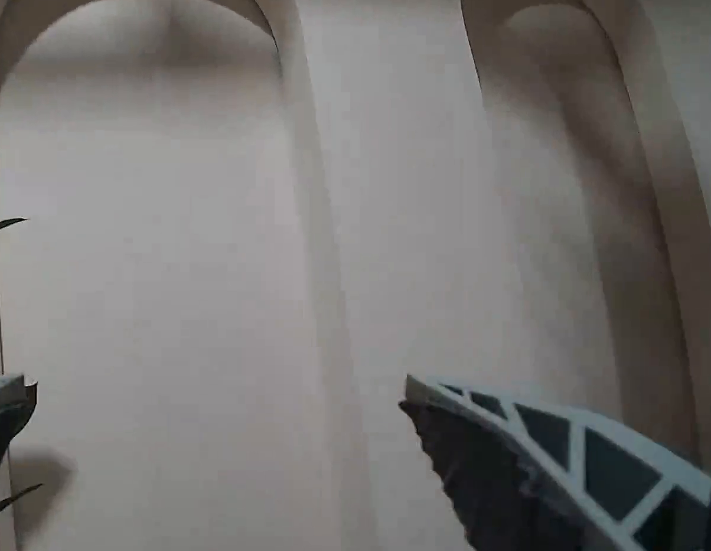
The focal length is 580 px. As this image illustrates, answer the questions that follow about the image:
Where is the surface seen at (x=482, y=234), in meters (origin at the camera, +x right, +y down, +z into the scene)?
(0.332, -0.102, 1.548)

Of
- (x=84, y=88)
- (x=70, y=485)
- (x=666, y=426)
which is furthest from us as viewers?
(x=666, y=426)

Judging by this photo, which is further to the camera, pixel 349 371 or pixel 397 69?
pixel 397 69

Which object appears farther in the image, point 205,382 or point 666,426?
point 666,426

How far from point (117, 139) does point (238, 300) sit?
527 mm

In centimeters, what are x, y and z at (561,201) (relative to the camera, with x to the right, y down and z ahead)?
(66.1, -23.0, 192.3)

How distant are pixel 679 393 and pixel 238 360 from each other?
58.74 inches

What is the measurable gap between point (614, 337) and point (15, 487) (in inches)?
69.66

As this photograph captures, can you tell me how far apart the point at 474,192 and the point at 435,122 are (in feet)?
0.684

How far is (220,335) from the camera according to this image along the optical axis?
142.6 centimetres

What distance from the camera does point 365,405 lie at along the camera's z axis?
1.362 metres

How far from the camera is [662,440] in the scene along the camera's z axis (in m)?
1.952

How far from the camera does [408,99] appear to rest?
4.984 ft

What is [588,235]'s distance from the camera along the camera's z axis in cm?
194.4

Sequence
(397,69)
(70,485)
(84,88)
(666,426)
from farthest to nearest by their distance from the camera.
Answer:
(666,426), (397,69), (84,88), (70,485)

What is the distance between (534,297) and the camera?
182.6cm

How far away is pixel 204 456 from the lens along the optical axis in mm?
1375

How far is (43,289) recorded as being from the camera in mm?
1268

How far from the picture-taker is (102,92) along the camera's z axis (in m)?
1.378

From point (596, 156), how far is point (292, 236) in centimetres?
113.1

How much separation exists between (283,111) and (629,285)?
1.255m

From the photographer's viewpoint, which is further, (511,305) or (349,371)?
(511,305)

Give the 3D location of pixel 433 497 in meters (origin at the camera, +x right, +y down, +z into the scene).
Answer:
(0.188, 0.518, 1.400)
